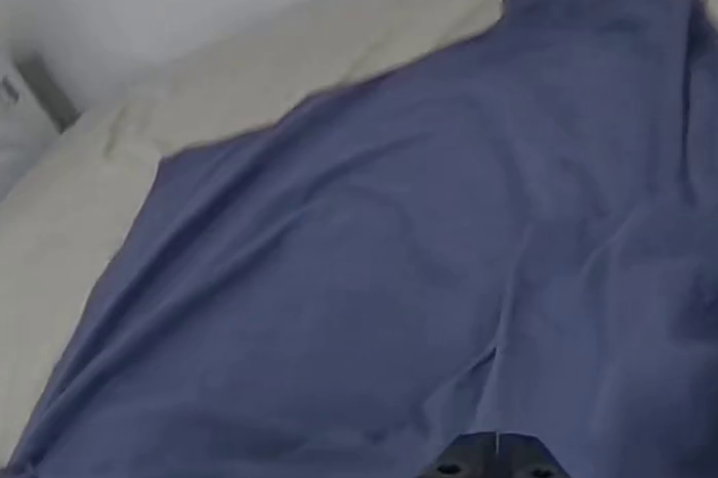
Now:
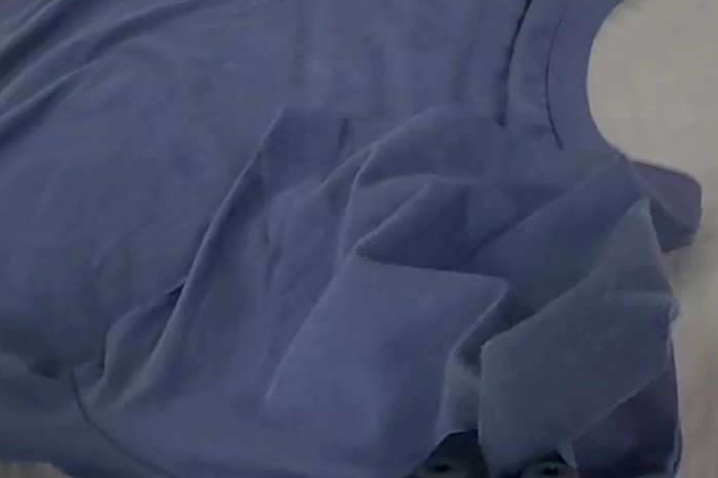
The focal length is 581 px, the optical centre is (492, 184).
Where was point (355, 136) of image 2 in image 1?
[586, 237]
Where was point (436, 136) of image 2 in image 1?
[653, 228]
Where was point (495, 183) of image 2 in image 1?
[703, 254]
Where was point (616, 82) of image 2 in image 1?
out of view
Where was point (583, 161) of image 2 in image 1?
out of view
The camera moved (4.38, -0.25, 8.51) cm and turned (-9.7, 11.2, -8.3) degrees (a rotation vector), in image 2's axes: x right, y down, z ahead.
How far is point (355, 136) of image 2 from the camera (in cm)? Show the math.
In image 1: (586, 237)
Lens distortion: small
Corrected for the turn = (586, 237) rotated by (9.7, -11.2, 8.3) degrees = (470, 143)
Disparity in x = 470 - 355 = 115 px
Pixels from centre = 470 - 492 = -22 px
Depth = (focal length * move right - pixels from centre * move ahead) / disparity = (581 * 4.38 - (-22) * 8.51) / 115 = (2544.78 - (-187.22)) / 115 = 2732 / 115 = 23.8 cm
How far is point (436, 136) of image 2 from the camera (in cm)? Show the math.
In image 1: (653, 228)
Lens distortion: small
Corrected for the turn = (653, 228) rotated by (9.7, -11.2, 8.3) degrees = (535, 144)
Disparity in x = 535 - 436 = 99 px
Pixels from centre = 535 - 492 = 43 px
Depth = (focal length * move right - pixels from centre * move ahead) / disparity = (581 * 4.38 - 43 * 8.51) / 99 = (2544.78 - 365.93) / 99 = 2178.85 / 99 = 22.0 cm
